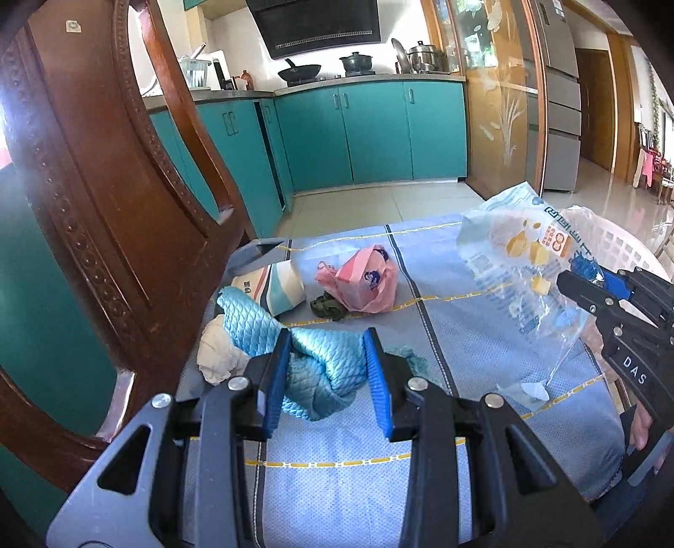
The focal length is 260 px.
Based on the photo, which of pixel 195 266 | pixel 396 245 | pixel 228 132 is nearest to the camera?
pixel 195 266

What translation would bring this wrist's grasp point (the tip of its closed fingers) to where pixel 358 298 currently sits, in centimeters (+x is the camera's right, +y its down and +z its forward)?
(3.0, -0.8, 11.7)

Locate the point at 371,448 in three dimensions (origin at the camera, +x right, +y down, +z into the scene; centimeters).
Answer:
(3.3, 13.2, 15.8)

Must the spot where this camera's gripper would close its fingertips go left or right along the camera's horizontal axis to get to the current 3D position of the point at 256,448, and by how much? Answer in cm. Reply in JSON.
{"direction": "left", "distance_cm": 5.8}

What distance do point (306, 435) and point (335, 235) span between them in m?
0.30

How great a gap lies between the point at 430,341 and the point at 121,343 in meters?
0.26

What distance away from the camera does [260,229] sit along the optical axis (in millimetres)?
1138

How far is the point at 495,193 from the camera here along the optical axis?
1.24 m

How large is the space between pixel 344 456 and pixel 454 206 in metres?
1.48

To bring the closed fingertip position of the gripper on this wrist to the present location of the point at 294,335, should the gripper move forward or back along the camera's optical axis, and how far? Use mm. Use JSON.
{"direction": "back", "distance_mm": 19}

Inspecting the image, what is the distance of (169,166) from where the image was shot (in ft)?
0.72

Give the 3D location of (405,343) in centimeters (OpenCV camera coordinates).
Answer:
(7.4, 6.8, 23.0)

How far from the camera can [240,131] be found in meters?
0.94

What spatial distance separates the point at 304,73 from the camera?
1.39 metres

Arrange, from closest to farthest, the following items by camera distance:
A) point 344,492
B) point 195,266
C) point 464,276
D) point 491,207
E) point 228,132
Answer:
point 344,492 < point 491,207 < point 195,266 < point 464,276 < point 228,132

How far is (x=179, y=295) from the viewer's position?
0.20 m

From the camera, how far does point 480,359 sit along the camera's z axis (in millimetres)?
192

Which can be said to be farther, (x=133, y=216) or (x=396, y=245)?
(x=396, y=245)

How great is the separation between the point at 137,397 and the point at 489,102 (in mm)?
1712

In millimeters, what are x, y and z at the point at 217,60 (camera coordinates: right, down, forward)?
(-507, -967, 812)

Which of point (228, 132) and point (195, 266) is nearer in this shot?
point (195, 266)

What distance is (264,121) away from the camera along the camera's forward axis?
1149 millimetres

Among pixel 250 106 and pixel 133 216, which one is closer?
pixel 133 216

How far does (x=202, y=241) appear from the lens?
0.26 metres

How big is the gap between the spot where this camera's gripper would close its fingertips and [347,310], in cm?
14.6

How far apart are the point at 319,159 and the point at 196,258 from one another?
1.55 meters

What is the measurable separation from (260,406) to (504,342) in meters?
0.23
